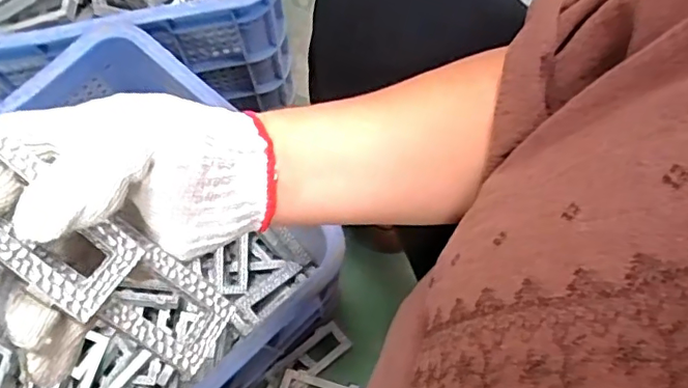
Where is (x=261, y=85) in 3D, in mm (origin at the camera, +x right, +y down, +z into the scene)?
(-110, -142, 785)

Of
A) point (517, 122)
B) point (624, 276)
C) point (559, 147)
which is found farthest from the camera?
point (517, 122)

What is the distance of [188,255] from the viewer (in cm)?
28.6

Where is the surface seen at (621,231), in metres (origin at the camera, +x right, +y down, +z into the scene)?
(0.085, 0.012, 0.185)

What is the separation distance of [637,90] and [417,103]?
0.12 metres

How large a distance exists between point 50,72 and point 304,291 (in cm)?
33.1

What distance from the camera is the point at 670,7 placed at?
22.1 centimetres

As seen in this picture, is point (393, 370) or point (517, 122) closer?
point (517, 122)

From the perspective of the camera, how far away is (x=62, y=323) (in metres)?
0.25

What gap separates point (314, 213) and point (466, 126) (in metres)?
0.09

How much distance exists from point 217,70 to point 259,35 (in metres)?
0.08

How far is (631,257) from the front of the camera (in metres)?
0.18

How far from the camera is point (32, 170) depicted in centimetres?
24.0

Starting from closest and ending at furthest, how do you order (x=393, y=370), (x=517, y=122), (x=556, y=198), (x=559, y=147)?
1. (x=556, y=198)
2. (x=559, y=147)
3. (x=517, y=122)
4. (x=393, y=370)

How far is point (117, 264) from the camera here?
254 millimetres

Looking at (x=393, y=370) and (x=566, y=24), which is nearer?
(x=566, y=24)

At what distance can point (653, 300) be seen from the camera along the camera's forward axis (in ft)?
0.57

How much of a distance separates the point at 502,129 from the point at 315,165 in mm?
91

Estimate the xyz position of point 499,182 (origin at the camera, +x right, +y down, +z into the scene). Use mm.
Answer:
(71, -5, 273)

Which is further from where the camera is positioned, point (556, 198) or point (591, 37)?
point (591, 37)

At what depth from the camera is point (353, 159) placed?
30.0 centimetres

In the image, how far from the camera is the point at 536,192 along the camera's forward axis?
23.0 centimetres
